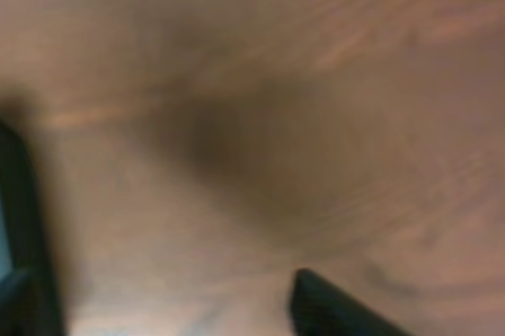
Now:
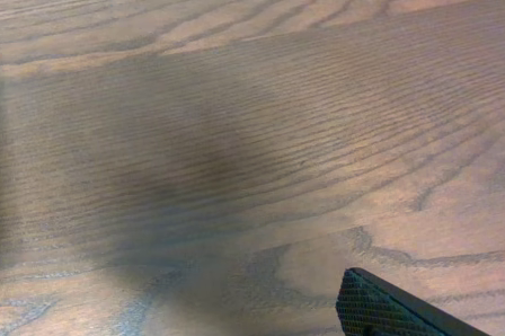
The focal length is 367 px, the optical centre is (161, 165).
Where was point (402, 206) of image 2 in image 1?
[414, 241]
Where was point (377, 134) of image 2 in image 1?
[395, 172]
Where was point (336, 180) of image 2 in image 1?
[356, 219]
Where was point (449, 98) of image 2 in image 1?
[467, 132]
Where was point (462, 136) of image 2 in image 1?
[475, 171]
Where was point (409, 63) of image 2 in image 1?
[432, 95]
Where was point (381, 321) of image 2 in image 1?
on the gripper
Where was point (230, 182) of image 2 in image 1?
[263, 223]
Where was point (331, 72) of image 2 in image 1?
[356, 109]
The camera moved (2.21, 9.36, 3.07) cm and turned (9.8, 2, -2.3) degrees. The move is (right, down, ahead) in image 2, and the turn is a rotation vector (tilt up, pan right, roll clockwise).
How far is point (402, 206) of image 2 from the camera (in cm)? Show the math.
In image 1: (414, 241)
Lens distortion: small
Without the rotation = (414, 241) rotated by (-9.8, -2, 2.3) degrees = (404, 317)
Disparity in y = 317 − 206 = 111 px
Pixels from centre = 317 − 165 = 152 px
Depth = (focal length × move down − pixels from centre × move ahead) / disparity = (367 × 9.36 − 152 × 3.07) / 111 = (3435.12 − 466.64) / 111 = 2968.48 / 111 = 26.7 cm
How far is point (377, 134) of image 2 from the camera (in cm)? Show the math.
In image 1: (395, 172)
Lens distortion: small
Without the rotation = (395, 172) rotated by (-9.8, -2, 2.3) degrees = (380, 244)
Disparity in y = 244 − 134 = 110 px
Pixels from centre = 244 − 165 = 79 px
Depth = (focal length × move down − pixels from centre × move ahead) / disparity = (367 × 9.36 − 79 × 3.07) / 110 = (3435.12 − 242.53) / 110 = 3192.59 / 110 = 29.0 cm
